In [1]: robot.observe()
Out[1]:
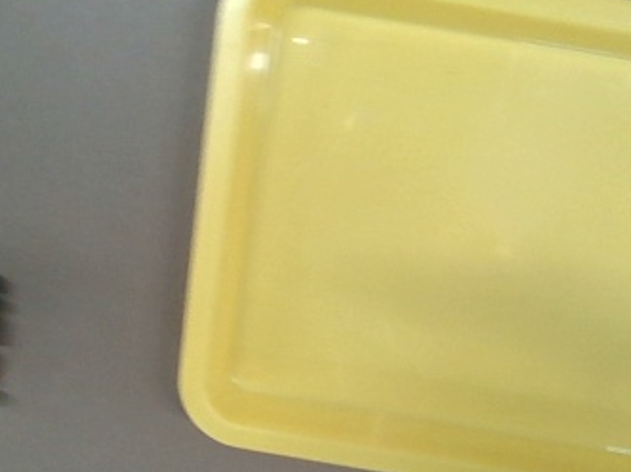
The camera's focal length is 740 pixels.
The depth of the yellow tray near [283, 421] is 42 cm.
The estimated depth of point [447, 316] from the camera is 42 cm.
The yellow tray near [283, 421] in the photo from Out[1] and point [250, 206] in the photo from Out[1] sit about 12 cm from each other.
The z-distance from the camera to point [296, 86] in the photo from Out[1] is 40 cm.
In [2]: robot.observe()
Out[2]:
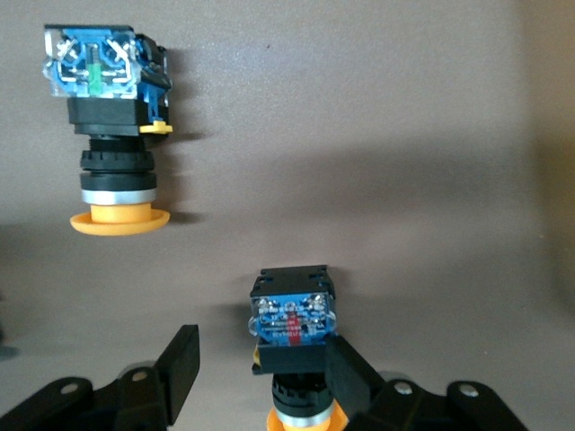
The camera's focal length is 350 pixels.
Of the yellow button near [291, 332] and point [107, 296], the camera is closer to the yellow button near [291, 332].
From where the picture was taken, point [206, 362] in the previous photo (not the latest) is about 40 cm away.
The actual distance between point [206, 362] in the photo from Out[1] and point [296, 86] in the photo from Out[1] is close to 16 cm.
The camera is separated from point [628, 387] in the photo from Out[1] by 42 cm.
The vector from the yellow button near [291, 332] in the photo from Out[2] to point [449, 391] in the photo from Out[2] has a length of 6 cm.
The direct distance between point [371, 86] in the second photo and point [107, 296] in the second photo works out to 17 cm.
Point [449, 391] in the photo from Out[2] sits 10 cm from the camera.
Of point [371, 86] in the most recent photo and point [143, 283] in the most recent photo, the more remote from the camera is point [143, 283] in the most recent photo.
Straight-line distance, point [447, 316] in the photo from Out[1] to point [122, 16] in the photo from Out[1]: 24 cm.
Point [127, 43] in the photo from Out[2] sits 12 cm from the camera.
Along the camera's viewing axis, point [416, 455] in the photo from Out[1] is 41 cm out.
